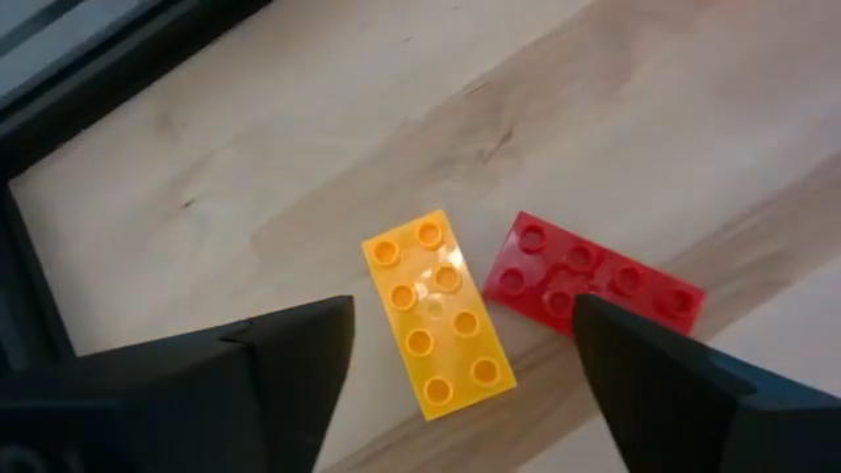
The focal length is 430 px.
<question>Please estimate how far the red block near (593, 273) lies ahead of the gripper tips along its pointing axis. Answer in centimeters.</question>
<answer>Close to 3cm.</answer>
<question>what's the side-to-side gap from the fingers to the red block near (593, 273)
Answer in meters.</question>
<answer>0.05m right.</answer>
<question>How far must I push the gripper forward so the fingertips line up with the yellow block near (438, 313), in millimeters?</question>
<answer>31mm along the approach axis.</answer>
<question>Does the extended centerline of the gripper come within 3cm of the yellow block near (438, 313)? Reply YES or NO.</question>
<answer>YES</answer>
